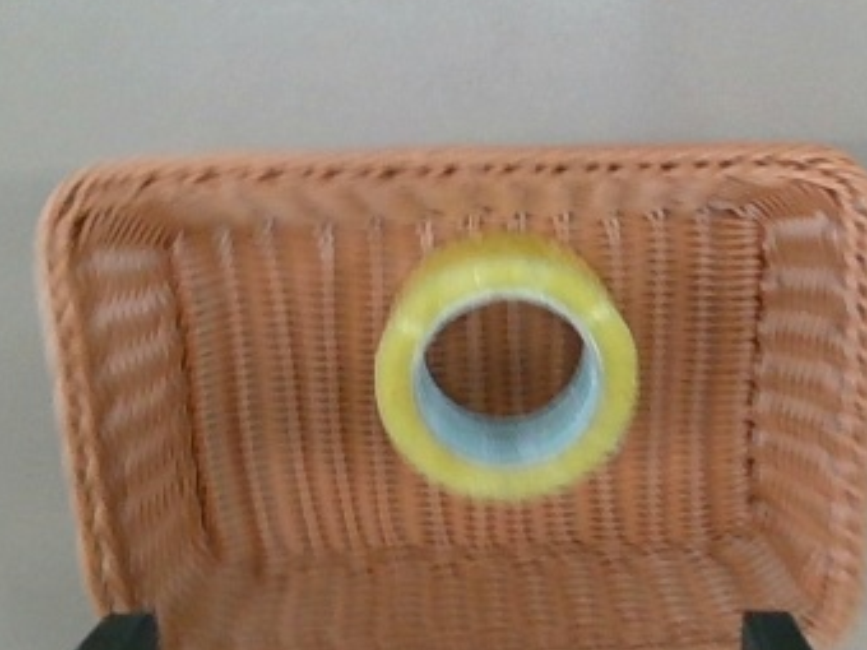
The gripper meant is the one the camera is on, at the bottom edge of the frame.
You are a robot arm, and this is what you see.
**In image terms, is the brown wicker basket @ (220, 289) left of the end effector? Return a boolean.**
true

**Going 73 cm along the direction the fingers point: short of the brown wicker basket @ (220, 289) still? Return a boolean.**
false

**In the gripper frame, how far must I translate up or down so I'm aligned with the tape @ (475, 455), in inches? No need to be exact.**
down: 2

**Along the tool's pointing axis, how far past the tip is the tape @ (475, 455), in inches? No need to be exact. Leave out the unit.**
11

